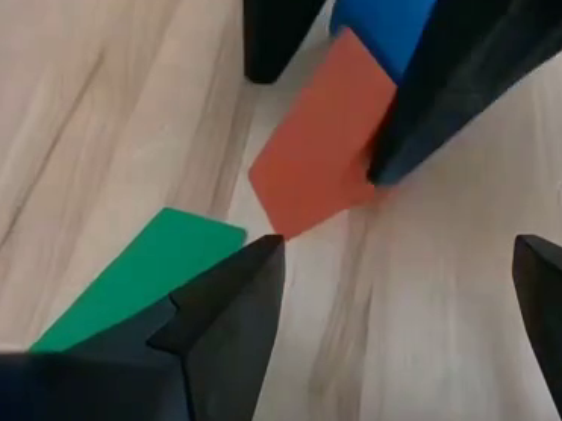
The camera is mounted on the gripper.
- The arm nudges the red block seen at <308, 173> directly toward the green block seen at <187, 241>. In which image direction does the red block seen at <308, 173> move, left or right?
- left
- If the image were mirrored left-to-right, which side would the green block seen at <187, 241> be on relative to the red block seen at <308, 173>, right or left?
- right
